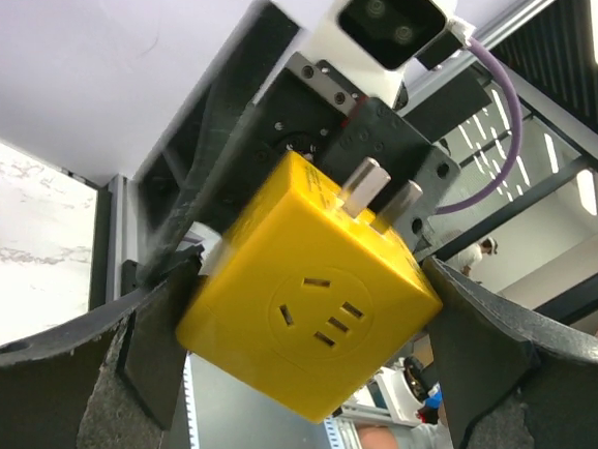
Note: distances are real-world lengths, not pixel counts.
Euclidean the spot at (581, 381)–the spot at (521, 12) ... 0.873 m
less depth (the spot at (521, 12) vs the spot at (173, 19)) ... The spot at (173, 19)
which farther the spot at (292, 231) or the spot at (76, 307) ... The spot at (76, 307)
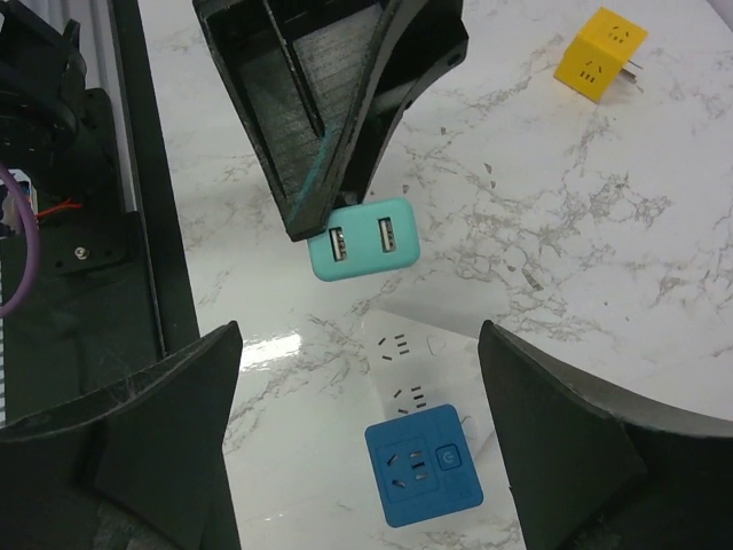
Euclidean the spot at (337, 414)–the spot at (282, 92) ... 0.267 m
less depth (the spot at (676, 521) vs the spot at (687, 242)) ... The spot at (676, 521)
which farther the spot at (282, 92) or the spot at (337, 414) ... The spot at (337, 414)
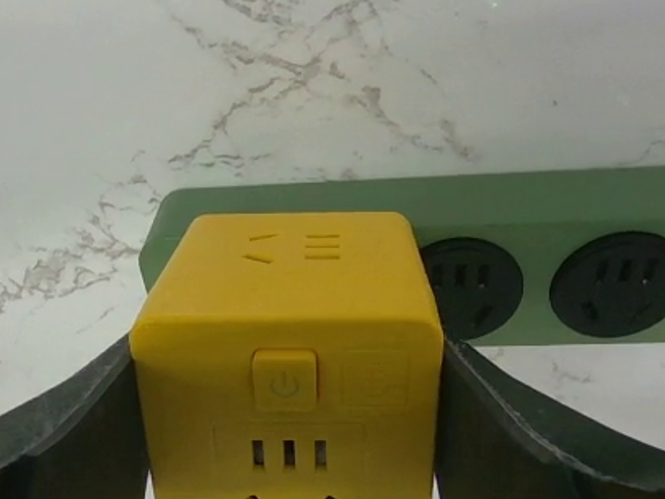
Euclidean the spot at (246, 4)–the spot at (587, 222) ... 0.109 m
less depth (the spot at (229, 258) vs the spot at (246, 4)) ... The spot at (229, 258)
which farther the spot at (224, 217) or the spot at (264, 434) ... The spot at (224, 217)
